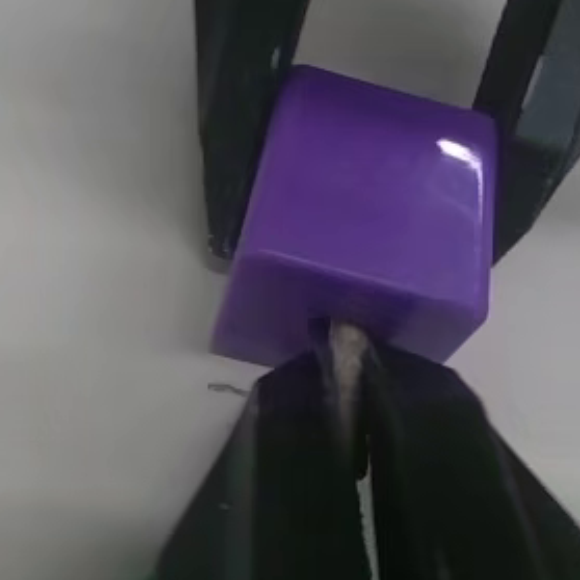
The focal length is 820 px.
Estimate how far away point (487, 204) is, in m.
0.097
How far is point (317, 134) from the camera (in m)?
0.098
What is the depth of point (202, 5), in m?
0.103
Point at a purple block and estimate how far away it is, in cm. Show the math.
Location: (368, 213)
Edge pixels: (248, 206), (489, 270)
Size in pixels = √((489 − 248)² + (270 − 206)²) = 249 px
Physical size ≈ 2.8 cm
Depth = focal length × physical size / size in pixels = 820 × 2.8 / 249 = 9.2 cm
